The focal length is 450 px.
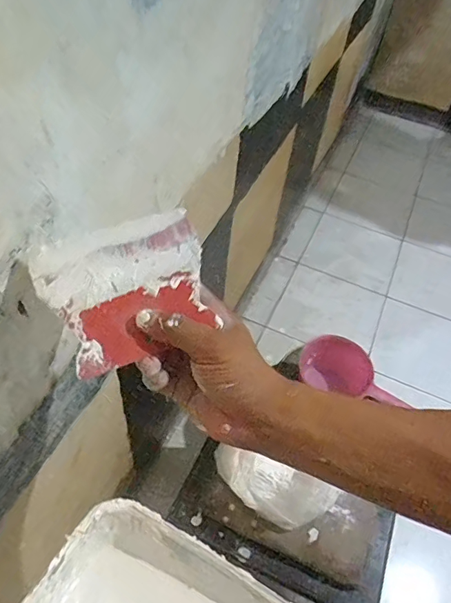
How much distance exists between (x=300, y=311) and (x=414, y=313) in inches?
13.36

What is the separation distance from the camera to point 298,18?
2.404ft

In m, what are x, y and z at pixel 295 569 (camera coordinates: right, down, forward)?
(0.092, 0.351, 0.589)

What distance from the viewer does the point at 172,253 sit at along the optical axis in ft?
1.127

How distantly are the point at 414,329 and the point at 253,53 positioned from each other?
952 millimetres

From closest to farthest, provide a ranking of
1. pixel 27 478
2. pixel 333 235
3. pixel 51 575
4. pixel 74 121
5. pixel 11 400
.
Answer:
pixel 51 575 → pixel 74 121 → pixel 11 400 → pixel 27 478 → pixel 333 235

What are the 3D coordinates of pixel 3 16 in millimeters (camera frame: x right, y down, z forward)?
(-125, -160, 252)

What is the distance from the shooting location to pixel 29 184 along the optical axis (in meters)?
0.319

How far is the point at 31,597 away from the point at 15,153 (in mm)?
264

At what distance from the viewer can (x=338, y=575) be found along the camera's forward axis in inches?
22.73

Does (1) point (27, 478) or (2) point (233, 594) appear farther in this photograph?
(1) point (27, 478)

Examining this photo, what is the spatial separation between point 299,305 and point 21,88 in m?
1.107

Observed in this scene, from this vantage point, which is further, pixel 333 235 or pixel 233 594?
pixel 333 235

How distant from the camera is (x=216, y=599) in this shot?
0.295 metres

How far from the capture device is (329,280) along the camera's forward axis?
4.480 feet

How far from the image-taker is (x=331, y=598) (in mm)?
577

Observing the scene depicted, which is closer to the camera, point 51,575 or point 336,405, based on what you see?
point 51,575

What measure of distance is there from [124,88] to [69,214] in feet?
0.391

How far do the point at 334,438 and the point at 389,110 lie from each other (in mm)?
1861

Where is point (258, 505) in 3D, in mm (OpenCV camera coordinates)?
(42, 260, 571)

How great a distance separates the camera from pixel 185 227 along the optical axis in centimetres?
35.3

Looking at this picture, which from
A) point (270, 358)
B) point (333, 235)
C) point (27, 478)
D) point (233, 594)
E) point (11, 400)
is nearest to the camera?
point (233, 594)

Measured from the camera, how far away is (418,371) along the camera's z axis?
48.10 inches
